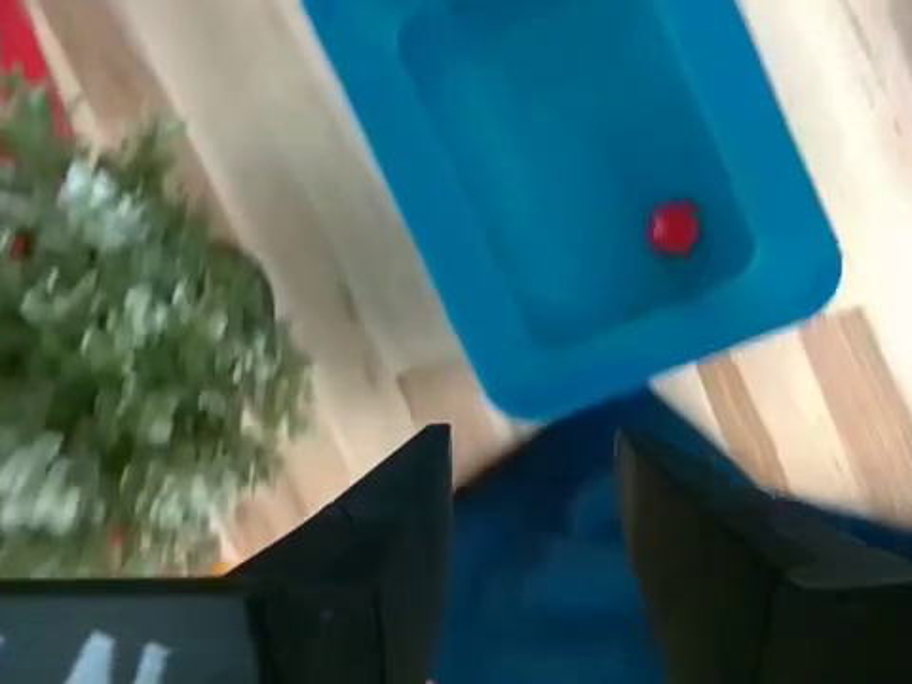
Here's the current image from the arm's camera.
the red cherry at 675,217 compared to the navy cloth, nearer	the red cherry
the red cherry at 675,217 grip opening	20 mm
